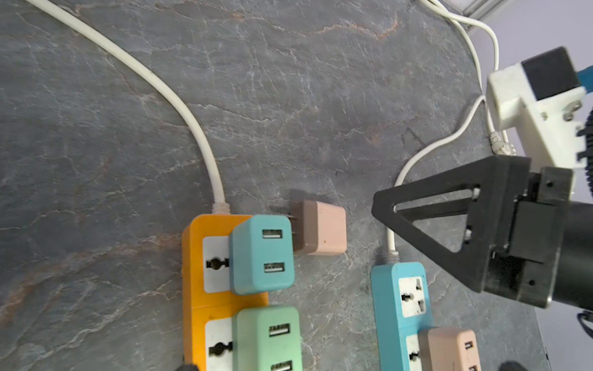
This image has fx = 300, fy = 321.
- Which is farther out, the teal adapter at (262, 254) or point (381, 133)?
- point (381, 133)
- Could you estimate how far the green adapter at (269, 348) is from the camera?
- 15.6 cm
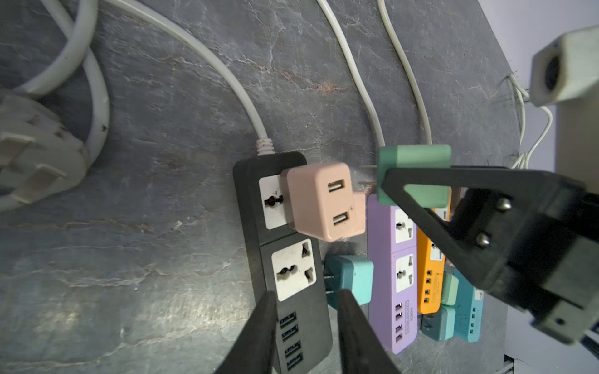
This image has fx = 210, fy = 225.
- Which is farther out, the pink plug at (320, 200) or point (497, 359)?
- point (497, 359)
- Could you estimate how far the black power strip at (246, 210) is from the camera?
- 14.7 cm
